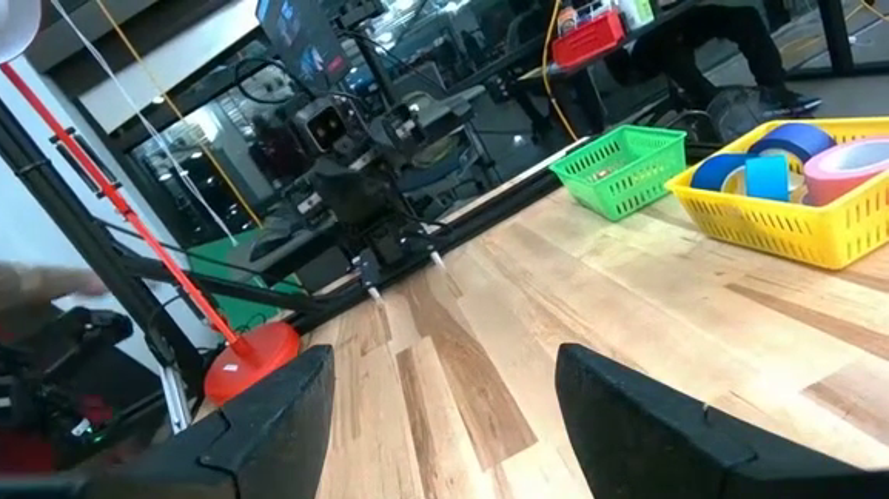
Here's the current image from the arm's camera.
Relative to the TCP, is the tape at (849,162) off to the right? Yes or no?
=> yes
Relative to the TCP, is the yellow basket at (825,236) off to the right? Yes or no?
=> yes
How far forward along the approach axis does the yellow basket sit relative to the gripper's fingertips in millimetres? Leave out the unit.
=> 207
How should the TCP move vertically in its camera image, up or down, to point straight at the tape at (849,162)?
=> up
How far past the fingertips, in the pointing direction, is the tape at (849,162) in millimetres? Leave out the unit.
=> 247
